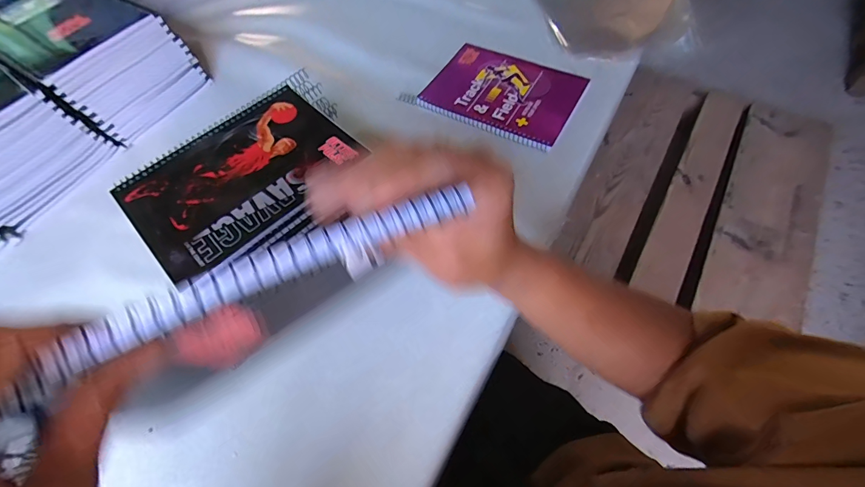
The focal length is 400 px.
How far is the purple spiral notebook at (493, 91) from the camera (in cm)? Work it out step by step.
Endpoints: (401, 93), (554, 144)
True size: about 22.0 cm
Size in the image = sqrt((554 - 401)^2 + (144 - 93)^2) = 161 px
Distance from the camera = focal length * true size / size in the image = 400 * 22.0 / 161 = 54.7 cm
